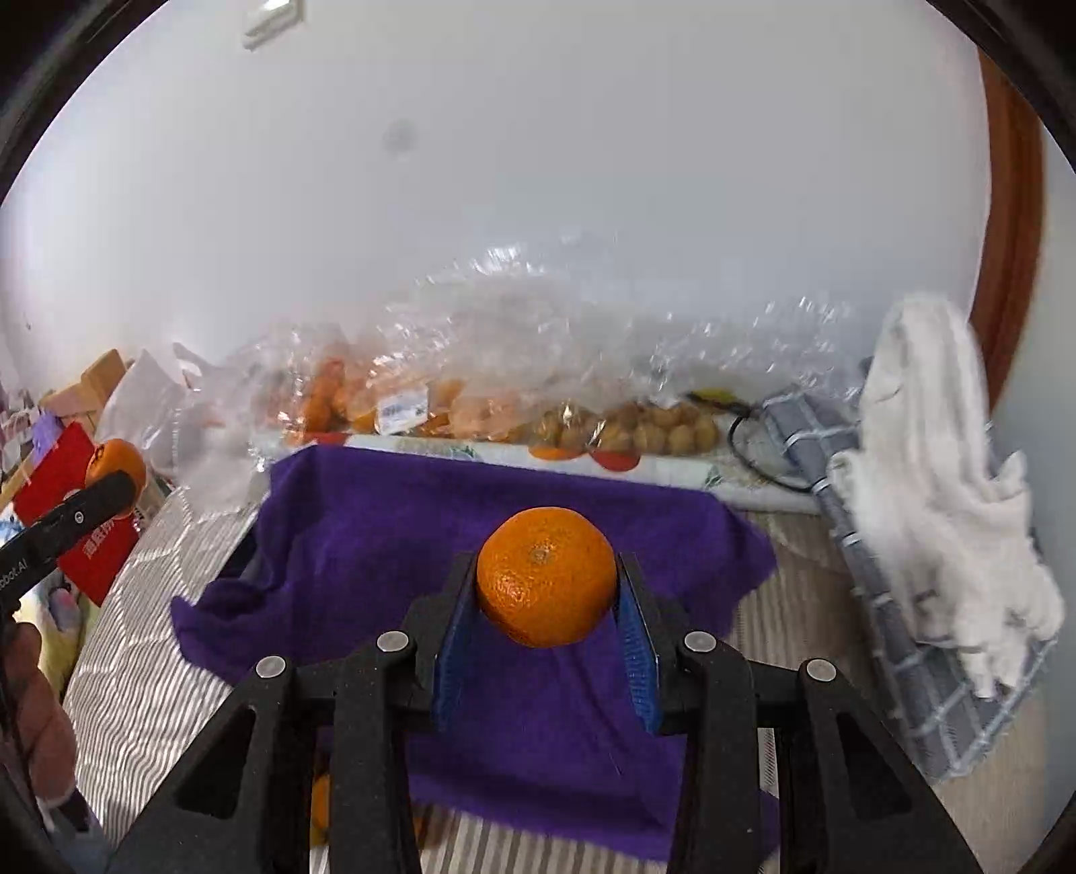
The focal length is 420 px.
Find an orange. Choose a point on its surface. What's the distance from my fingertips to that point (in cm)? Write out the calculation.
Where the fingertips would meet: at (549, 572), depth ≈ 12.9 cm
Orange: at (547, 569), depth ≈ 10.0 cm
Ahead = object depth - fingertip depth = 10.0 - 12.9 = -2.9 cm
Right of the fingertips ≈ -0.1 cm
Down from the fingertips ≈ -0.9 cm
Straight-line distance = √(ahead² + right² + down²) = √((-2.9)² + (-0.1)² + (-0.9)²) = 3.0 cm
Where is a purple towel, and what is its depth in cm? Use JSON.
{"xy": [547, 745], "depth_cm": 17.3}
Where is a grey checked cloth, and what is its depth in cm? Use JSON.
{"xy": [797, 417], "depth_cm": 26.5}
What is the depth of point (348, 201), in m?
0.33
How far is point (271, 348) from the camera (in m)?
0.37
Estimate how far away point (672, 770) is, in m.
0.15
